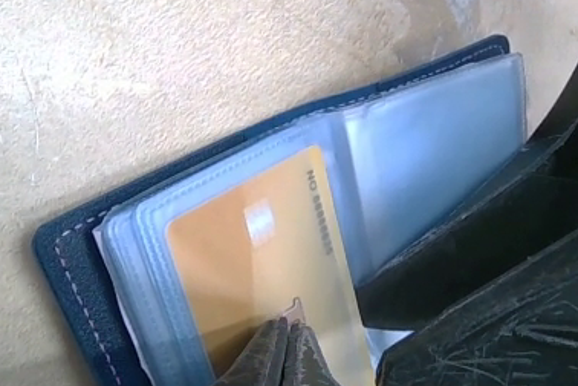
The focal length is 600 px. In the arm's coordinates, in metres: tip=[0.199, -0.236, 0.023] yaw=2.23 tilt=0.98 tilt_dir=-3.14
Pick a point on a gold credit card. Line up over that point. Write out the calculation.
Gold credit card: at (259, 256)
Where the gripper would land: (246, 324)
Gap right in the picture ≈ -0.002 m
Gap up in the picture ≈ 0.020 m
Picture right, in the arm's axes = (cos(yaw), sin(yaw)) = (cos(2.23), sin(2.23)) = (-0.612, 0.790)
Picture up, in the arm's axes = (-sin(yaw), cos(yaw)) = (-0.790, -0.612)
Move = gap right × picture right + gap up × picture up = -0.002 × (-0.612, 0.790) + 0.020 × (-0.790, -0.612) = (-0.015, -0.014) m
Target = tip + move = (0.199, -0.236) + (-0.015, -0.014) = (0.184, -0.250) m
Length of the move = √((-0.015)² + (-0.014)²) = 0.021 m
Lined up to begin with (within 0.02 m)? 0.021 ≥ 0.02, so no
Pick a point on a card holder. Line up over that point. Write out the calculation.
Card holder: at (66, 248)
Where the gripper would land: (246, 324)
Gap right in the picture ≈ -0.049 m
Gap up in the picture ≈ 0.025 m
Picture right, in the arm's axes = (cos(yaw), sin(yaw)) = (cos(2.23), sin(2.23)) = (-0.612, 0.790)
Picture up, in the arm's axes = (-sin(yaw), cos(yaw)) = (-0.790, -0.612)
Move = gap right × picture right + gap up × picture up = -0.049 × (-0.612, 0.790) + 0.025 × (-0.790, -0.612) = (0.010, -0.054) m
Target = tip + move = (0.199, -0.236) + (0.010, -0.054) = (0.209, -0.290) m
Length of the move = √(0.010² + (-0.054)²) = 0.055 m
Lined up to begin with (within 0.02 m)? 0.055 ≥ 0.02, so no
